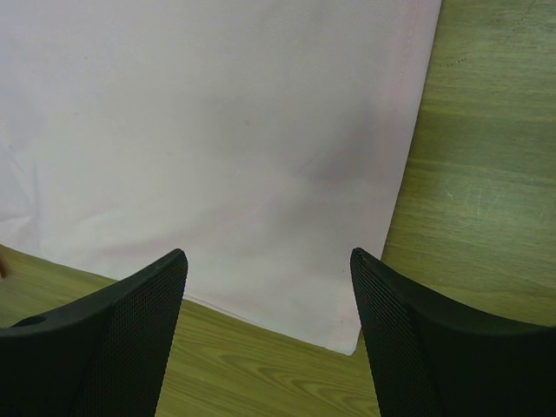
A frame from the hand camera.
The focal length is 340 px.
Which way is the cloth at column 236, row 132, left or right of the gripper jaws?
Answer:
left
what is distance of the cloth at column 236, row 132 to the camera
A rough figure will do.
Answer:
20 cm
